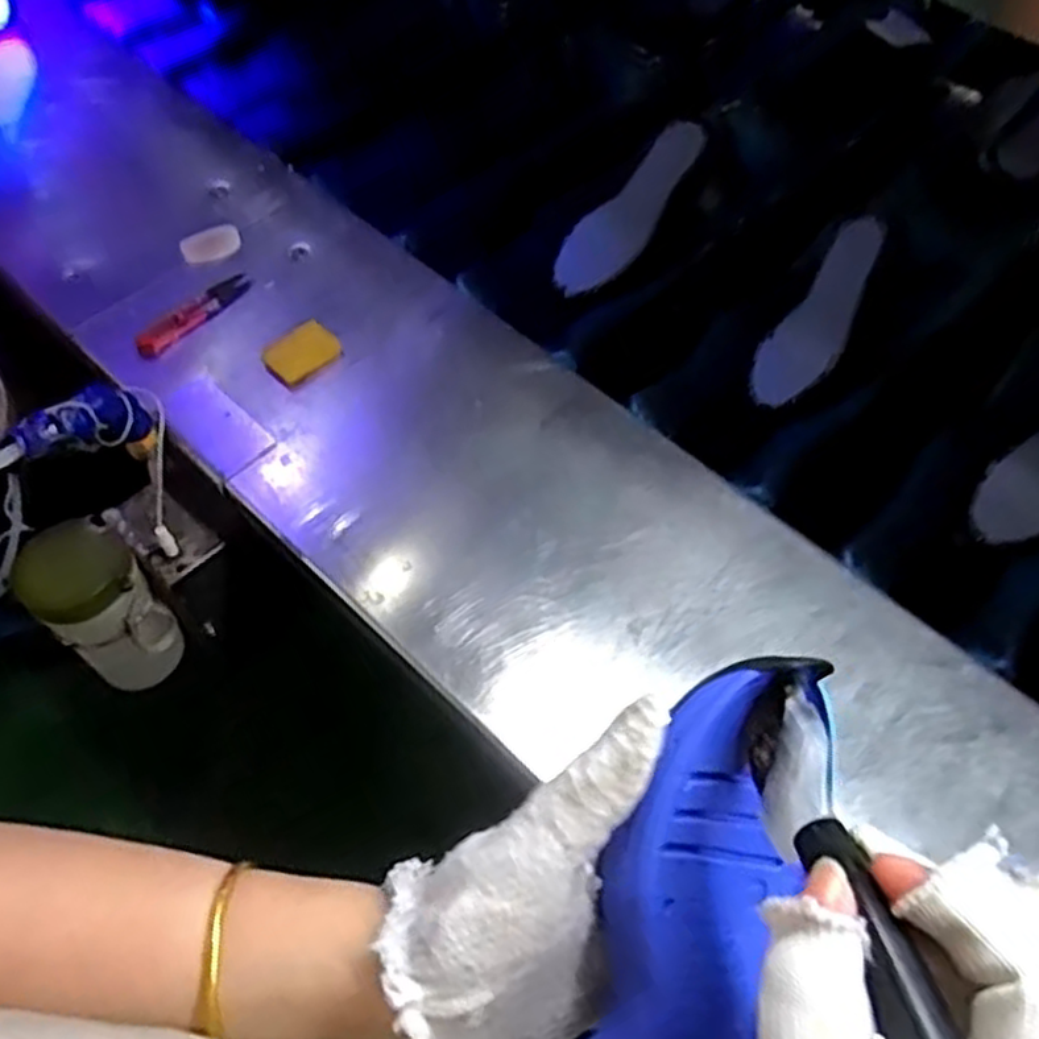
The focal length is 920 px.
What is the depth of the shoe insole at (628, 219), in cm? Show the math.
Endpoints: (705, 134), (560, 291)
True size ≈ 18.2 cm
Size in pixels = √((705 − 560)² + (291 − 134)²) = 214 px
Depth = focal length × true size ÷ size in pixels = 920 × 18.2 ÷ 214 = 78.2 cm
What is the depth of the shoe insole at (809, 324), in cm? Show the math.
Endpoints: (883, 223), (757, 405)
True size ≈ 17.6 cm
Size in pixels = √((883 − 757)² + (405 − 223)²) = 221 px
Depth = focal length × true size ÷ size in pixels = 920 × 17.6 ÷ 221 = 73.3 cm
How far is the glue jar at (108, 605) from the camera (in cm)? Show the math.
Endpoints: (36, 535), (169, 677)
True size ≈ 14.5 cm
Size in pixels = √((169 − 36)² + (677 − 535)²) = 195 px
Depth = focal length × true size ÷ size in pixels = 920 × 14.5 ÷ 195 = 68.4 cm
